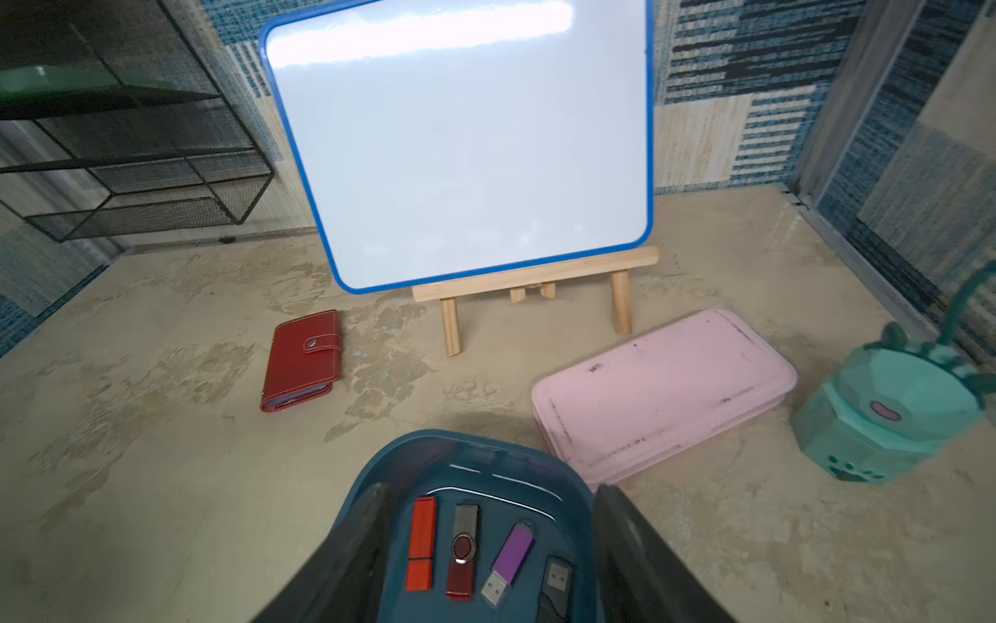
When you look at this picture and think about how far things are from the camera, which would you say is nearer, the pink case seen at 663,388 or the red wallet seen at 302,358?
That would be the pink case.
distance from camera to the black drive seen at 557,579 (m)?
Its depth is about 0.235 m.
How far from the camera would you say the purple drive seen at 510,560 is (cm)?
The depth is 24.3 cm.
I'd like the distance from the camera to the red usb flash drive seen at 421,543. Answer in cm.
25.7 cm, roughly.
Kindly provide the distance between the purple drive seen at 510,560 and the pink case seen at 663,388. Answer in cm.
~16.9 cm
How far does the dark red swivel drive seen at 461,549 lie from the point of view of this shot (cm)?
Somewhere near 24.9 cm.
